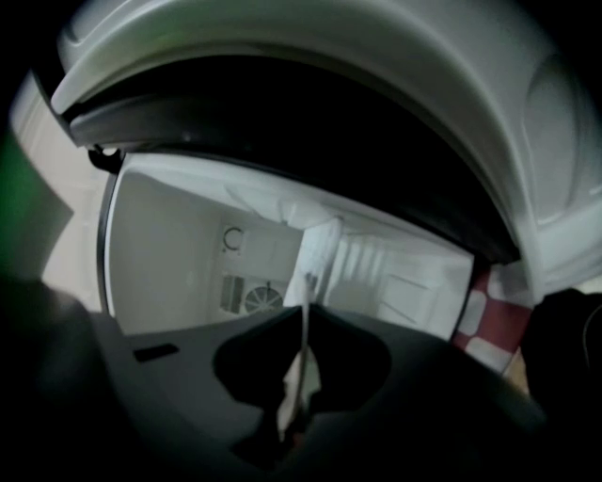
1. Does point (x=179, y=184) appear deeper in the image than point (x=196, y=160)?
Yep
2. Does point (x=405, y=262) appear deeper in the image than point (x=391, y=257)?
Nope
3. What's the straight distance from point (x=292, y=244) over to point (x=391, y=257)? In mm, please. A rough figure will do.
The estimated distance from point (x=391, y=257) to point (x=292, y=244) is 217 millimetres.
